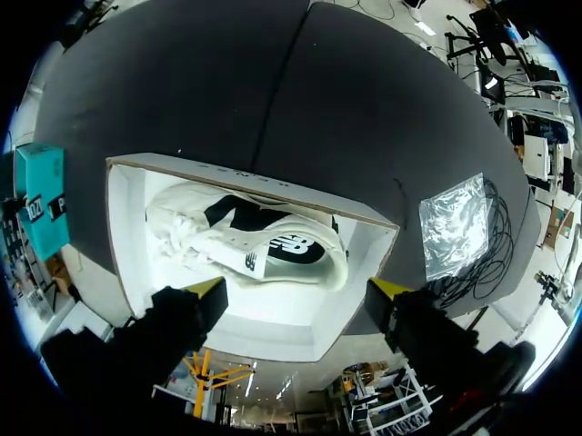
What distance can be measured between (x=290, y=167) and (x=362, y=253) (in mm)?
165

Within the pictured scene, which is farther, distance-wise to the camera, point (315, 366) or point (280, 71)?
point (315, 366)

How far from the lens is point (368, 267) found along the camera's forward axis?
0.240m

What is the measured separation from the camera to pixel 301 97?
241mm

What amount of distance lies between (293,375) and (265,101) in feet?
8.794

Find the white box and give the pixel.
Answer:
[128,236]

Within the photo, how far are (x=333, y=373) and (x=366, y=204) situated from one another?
2700 mm

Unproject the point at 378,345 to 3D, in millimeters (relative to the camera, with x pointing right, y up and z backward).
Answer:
(1020, -1584, -1736)

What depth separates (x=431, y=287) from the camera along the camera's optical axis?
0.378m

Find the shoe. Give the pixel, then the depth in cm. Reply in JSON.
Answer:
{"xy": [265, 246], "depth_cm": 19.5}

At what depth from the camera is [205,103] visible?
0.230m

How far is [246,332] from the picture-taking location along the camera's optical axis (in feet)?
1.032

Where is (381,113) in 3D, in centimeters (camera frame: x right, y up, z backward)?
(14.0, 16.2, -25.3)

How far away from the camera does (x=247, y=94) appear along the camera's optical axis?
23.4cm

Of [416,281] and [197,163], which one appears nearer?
[197,163]

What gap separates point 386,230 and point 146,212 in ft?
1.074

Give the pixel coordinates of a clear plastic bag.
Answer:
(459, 222)

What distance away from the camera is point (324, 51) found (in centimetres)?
21.7

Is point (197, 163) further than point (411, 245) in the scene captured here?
No

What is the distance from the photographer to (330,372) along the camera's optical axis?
6.043ft
